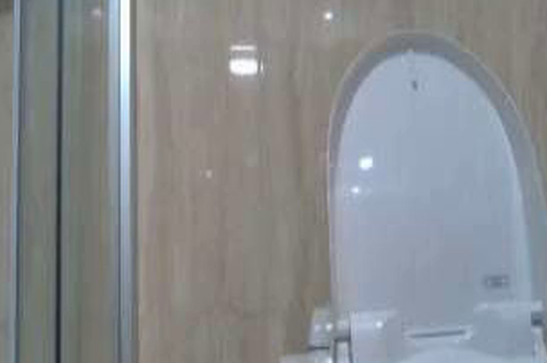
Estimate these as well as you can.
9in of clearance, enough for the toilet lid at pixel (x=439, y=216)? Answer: No
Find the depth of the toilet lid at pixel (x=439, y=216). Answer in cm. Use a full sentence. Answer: Seen from the camera, the toilet lid at pixel (x=439, y=216) lies at a depth of 107.3cm.
